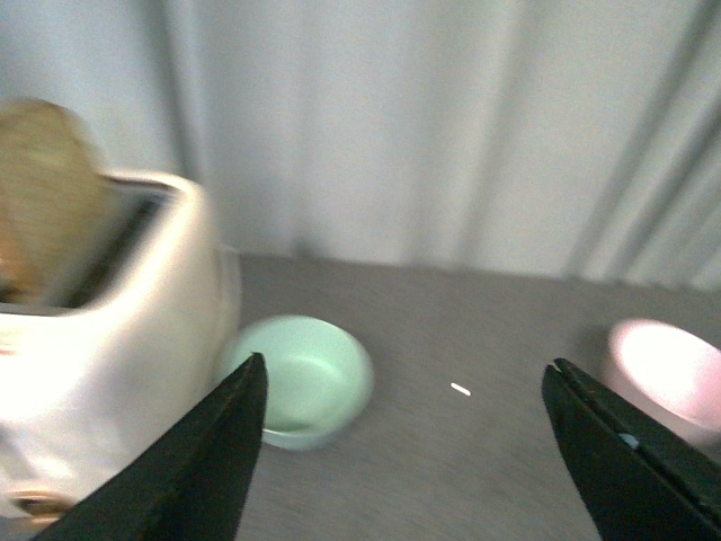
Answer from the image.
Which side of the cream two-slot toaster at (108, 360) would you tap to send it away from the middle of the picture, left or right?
right

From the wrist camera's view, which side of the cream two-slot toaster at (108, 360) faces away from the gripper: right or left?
left

